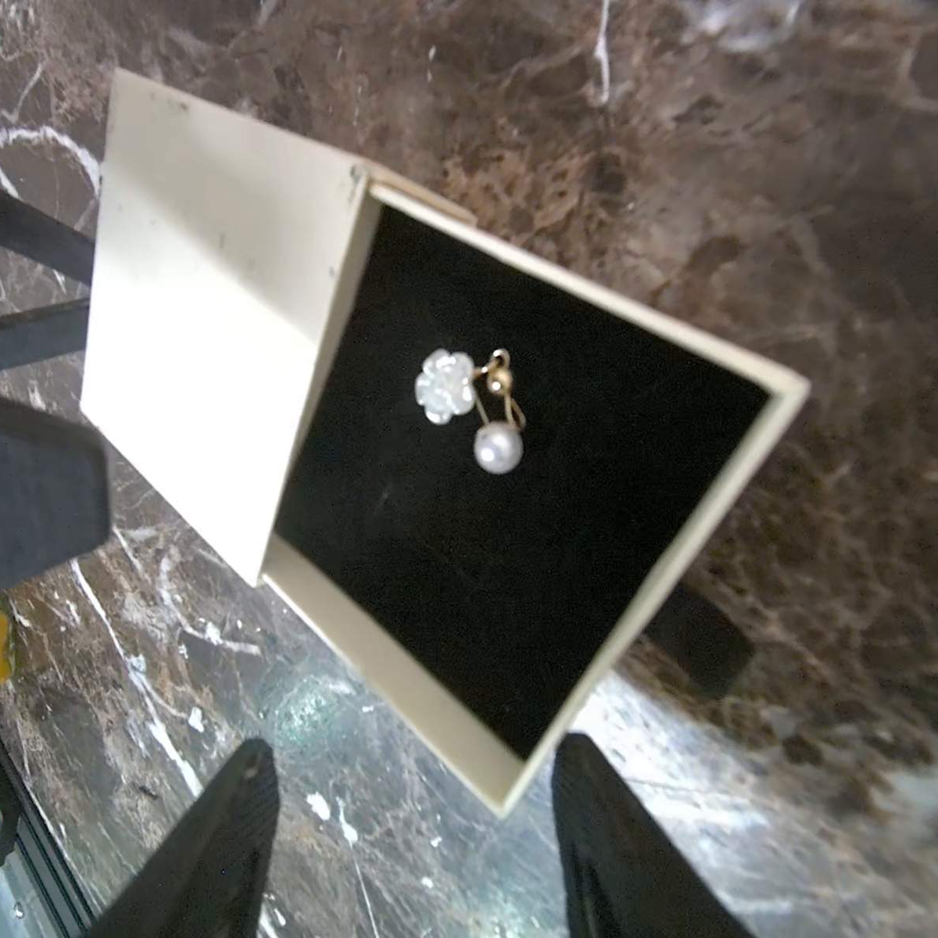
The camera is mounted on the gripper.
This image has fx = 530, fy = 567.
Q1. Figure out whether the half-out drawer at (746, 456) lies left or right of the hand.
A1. right

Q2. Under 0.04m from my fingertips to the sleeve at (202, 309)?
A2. no

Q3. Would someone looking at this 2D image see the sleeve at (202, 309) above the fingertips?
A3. yes

